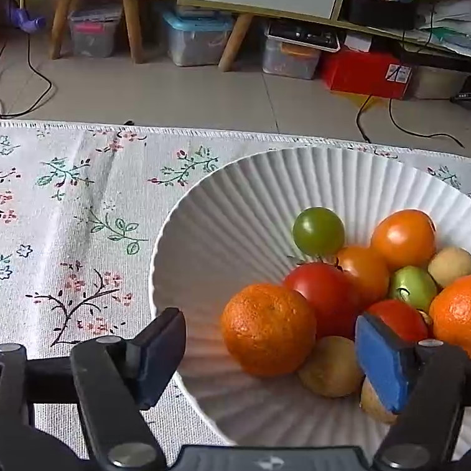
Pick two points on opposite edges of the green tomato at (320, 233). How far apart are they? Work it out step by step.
Physical span ≈ 2.7 cm
Opposite edges: (291, 233), (345, 233)
Span in the image = 345 - 291 = 54 px
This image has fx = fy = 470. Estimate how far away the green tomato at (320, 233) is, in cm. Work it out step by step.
Depth = focal length × physical span / span in the image = 470 × 2.7 / 54 = 23.5 cm
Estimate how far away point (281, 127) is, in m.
1.001
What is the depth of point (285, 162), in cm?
26.6
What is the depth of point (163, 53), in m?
1.134
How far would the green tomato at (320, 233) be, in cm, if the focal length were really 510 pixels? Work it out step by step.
Depth = focal length × physical span / span in the image = 510 × 2.7 / 54 = 25.5 cm
